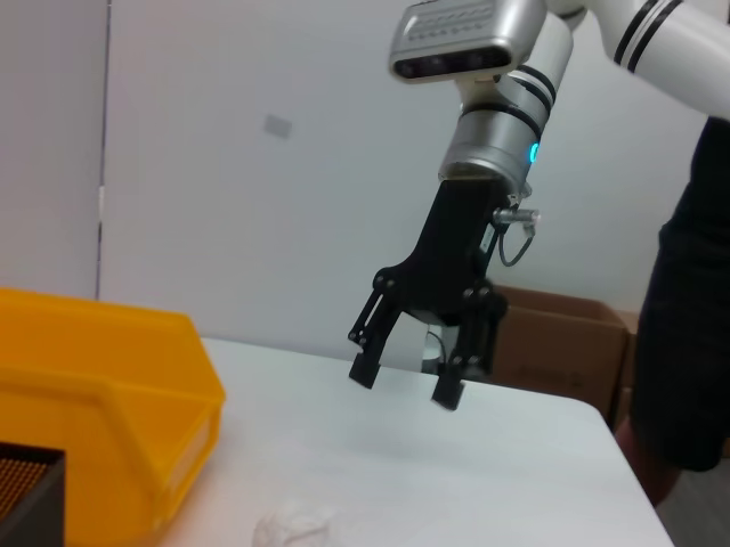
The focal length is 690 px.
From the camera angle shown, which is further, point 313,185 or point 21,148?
point 313,185

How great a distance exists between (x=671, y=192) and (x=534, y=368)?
0.95 m

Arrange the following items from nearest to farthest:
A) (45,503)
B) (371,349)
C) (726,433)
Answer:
1. (45,503)
2. (371,349)
3. (726,433)

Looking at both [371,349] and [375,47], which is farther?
[375,47]

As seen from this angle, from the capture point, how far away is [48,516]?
0.32 meters

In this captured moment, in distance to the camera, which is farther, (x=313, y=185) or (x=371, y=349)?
(x=313, y=185)

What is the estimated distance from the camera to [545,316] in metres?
2.56

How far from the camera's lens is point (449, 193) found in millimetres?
529

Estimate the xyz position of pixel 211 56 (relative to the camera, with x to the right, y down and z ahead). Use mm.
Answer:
(-162, -246, 779)

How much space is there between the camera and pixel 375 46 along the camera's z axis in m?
0.76

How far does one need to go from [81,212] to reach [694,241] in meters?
0.96

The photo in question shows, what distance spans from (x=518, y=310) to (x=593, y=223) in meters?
0.58

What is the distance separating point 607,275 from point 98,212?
8.215 ft

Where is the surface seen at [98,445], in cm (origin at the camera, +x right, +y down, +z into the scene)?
(-14.8, 9.7, 40.1)

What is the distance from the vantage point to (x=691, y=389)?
1207mm

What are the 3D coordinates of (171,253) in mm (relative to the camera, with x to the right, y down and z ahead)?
(-222, -28, 833)

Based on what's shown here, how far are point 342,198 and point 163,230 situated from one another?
218mm

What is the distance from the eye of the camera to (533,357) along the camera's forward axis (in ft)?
8.54

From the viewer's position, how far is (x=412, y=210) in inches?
31.25

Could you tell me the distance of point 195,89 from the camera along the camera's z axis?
2.585 feet

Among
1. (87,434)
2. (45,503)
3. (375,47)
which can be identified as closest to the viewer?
(45,503)

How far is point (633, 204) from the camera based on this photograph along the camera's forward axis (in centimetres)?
286.2

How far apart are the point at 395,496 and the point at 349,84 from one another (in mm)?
449
